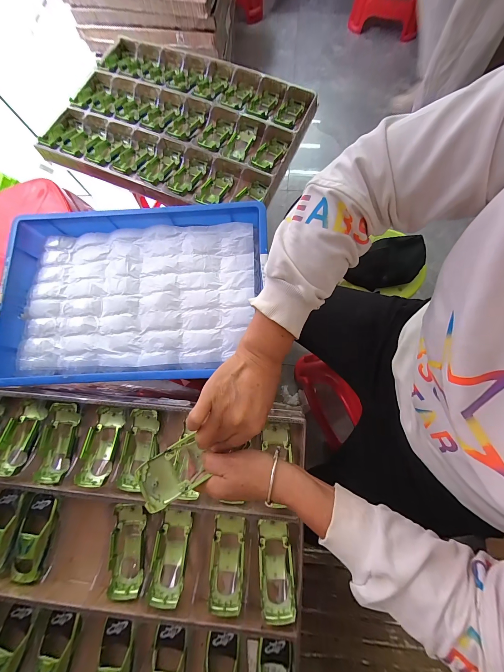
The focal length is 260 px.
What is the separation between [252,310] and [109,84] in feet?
2.921

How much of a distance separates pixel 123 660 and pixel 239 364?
50.5cm

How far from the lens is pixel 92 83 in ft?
2.443

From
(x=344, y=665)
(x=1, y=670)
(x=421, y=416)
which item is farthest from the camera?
(x=344, y=665)

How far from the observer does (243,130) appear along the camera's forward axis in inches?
27.06

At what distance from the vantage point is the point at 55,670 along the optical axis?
430 millimetres

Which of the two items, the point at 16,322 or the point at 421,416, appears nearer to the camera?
the point at 421,416

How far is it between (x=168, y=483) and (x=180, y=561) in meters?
0.245

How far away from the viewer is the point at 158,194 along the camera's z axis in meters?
0.654

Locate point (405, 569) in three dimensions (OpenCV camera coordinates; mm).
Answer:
(134, 201, 243)

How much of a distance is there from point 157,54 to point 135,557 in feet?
4.318

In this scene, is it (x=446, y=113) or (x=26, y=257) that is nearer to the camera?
(x=446, y=113)

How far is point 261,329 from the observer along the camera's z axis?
0.297 meters

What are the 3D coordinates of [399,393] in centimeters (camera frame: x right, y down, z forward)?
(20.6, 7.5, 36.8)

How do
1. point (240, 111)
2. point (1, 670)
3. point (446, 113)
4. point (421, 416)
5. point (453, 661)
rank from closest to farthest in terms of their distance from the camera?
point (446, 113) → point (453, 661) → point (421, 416) → point (1, 670) → point (240, 111)

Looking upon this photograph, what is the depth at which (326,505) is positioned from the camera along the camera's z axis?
284mm

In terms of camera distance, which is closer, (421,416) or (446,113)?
(446,113)

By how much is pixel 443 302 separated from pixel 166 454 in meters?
0.343

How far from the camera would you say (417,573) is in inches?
9.62

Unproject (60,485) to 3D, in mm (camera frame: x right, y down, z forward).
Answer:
(-328, 251, 471)

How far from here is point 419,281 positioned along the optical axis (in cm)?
75.7

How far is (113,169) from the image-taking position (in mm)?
645

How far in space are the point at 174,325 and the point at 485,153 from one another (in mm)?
503
